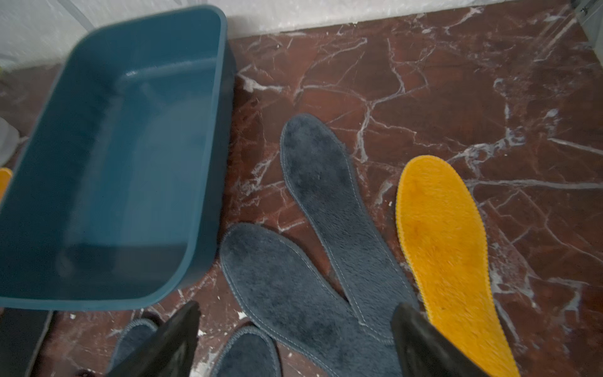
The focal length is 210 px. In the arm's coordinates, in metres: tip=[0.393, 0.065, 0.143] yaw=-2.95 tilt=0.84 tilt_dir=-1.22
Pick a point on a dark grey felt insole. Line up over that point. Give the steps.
Dark grey felt insole: at (290, 303)
Going straight down, the gripper lands at: (316, 291)
Error right in the image: about -0.027 m
Error up in the image: about -0.010 m
Image right, in the arm's axes = (cos(yaw), sin(yaw)) = (cos(-2.95), sin(-2.95)) = (-0.982, -0.190)
Image up, in the arm's axes = (-sin(yaw), cos(yaw)) = (0.190, -0.982)
Move = error right * image right + error up * image up = -0.027 * (-0.982, -0.190) + (-0.010) * (0.190, -0.982) = (0.025, 0.015) m
Target = tip + move = (0.393, 0.065) + (0.025, 0.015) = (0.418, 0.080) m
Distance to move = sqrt(0.025^2 + 0.015^2) = 0.029 m
Lined up to begin with (within 0.02 m)? 0.029 >= 0.02, so no
